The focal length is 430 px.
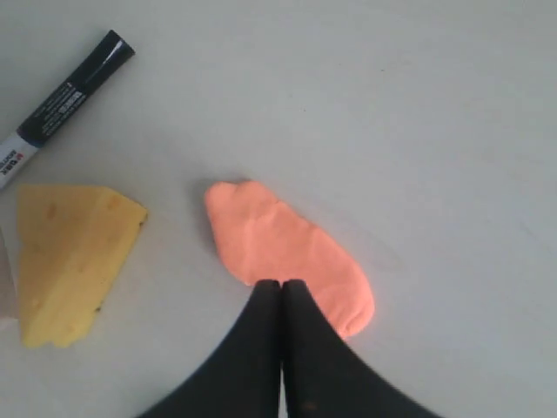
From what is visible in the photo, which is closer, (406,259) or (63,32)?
(406,259)

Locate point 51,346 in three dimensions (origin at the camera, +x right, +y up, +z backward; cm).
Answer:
(-10.9, -7.5, -21.1)

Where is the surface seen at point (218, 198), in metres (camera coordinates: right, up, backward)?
(-0.026, -0.003, -0.197)

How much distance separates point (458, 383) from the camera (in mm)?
161

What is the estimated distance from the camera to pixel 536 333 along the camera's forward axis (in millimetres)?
160

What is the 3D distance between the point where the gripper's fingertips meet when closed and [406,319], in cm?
7.5

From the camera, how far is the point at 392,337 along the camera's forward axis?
17.2cm

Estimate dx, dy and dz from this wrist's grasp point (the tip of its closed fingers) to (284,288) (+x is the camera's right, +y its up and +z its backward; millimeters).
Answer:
(0, 9, 11)

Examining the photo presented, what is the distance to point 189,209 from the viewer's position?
0.705 ft

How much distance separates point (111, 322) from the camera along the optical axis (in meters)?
0.206

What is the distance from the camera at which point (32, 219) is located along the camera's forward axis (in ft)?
0.639

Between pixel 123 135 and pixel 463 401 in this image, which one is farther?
pixel 123 135

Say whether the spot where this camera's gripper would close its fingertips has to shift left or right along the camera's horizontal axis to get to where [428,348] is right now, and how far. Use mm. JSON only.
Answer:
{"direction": "right", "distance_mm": 57}

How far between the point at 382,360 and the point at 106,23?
0.824ft

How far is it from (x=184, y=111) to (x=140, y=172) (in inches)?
1.62

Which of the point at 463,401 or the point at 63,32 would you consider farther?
the point at 63,32

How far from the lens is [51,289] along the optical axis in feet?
0.593

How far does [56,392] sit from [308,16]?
0.741ft

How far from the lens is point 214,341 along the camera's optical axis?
7.47 inches

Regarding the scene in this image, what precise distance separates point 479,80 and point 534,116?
0.093 feet

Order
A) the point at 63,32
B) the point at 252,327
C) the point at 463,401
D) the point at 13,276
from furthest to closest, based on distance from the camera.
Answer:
the point at 63,32 > the point at 13,276 > the point at 463,401 > the point at 252,327

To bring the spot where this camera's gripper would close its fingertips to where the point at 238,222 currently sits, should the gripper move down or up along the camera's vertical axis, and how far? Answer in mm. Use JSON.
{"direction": "up", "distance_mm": 20}

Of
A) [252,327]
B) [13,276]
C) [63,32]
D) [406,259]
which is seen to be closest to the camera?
[252,327]

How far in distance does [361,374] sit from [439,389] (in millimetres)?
110

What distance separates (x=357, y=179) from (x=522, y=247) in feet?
0.232

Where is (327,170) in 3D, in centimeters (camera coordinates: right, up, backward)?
(2.4, 1.0, -20.2)

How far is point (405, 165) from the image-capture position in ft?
0.633
